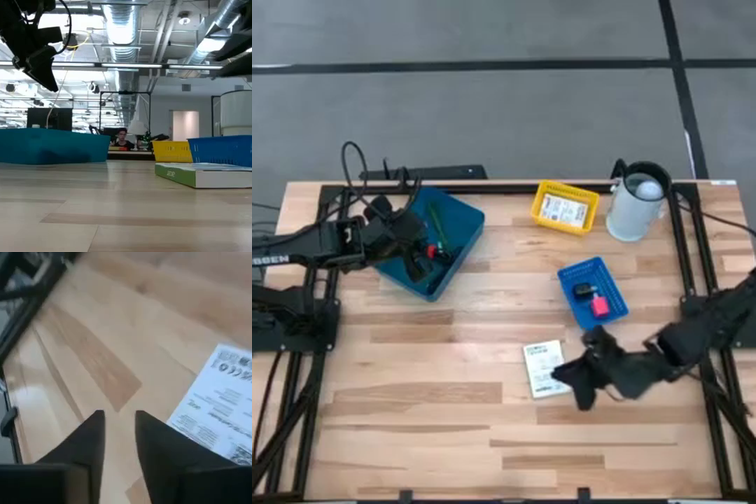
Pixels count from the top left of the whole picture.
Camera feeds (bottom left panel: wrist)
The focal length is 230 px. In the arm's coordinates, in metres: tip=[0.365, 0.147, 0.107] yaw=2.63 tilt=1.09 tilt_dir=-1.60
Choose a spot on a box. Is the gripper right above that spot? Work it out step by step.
Box: pixel (244, 409)
Spot straight below the gripper: (209, 458)
Offset right in the picture ≈ 0.039 m
Offset up in the picture ≈ 0.027 m
Picture right, in the arm's axes = (cos(yaw), sin(yaw)) = (cos(2.63), sin(2.63)) = (-0.872, 0.490)
Picture up, in the arm's axes = (-sin(yaw), cos(yaw)) = (-0.490, -0.872)
Move = offset right × picture right + offset up × picture up = 0.039 × (-0.872, 0.490) + 0.027 × (-0.490, -0.872) = (-0.047, -0.004) m
Target = tip + move = (0.365, 0.147) + (-0.047, -0.004) = (0.318, 0.143) m
Length of the move = √((-0.047)² + (-0.004)²) = 0.047 m
Lined up (within 0.02 m)? 0.047 ≥ 0.02, so no
